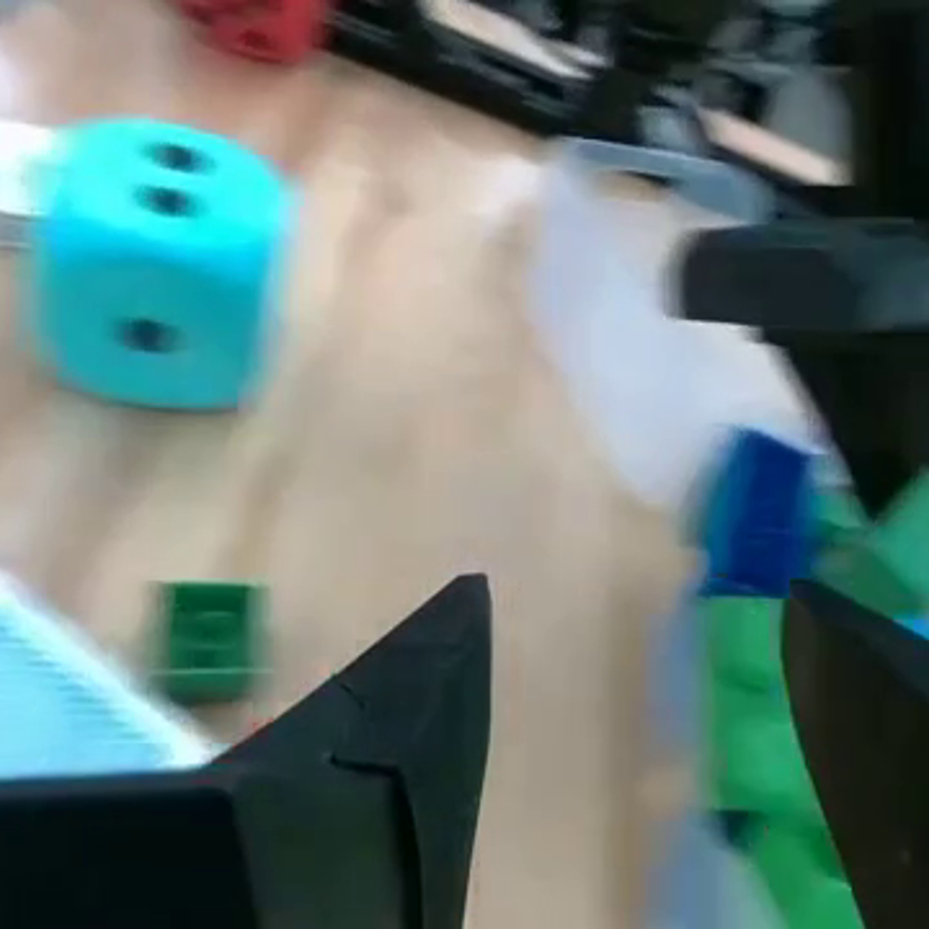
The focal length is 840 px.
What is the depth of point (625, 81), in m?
0.579
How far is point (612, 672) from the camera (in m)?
0.332
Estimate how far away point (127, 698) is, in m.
0.238
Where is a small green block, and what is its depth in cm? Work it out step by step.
Position in the image: (210, 610)
Edge pixels: (209, 701), (213, 585)
Apparent size = √((213 − 209)² + (701 − 585)²) = 116 px
Physical size ≈ 3.6 cm
Depth = focal length × physical size ÷ apparent size = 840 × 3.6 ÷ 116 = 26.1 cm
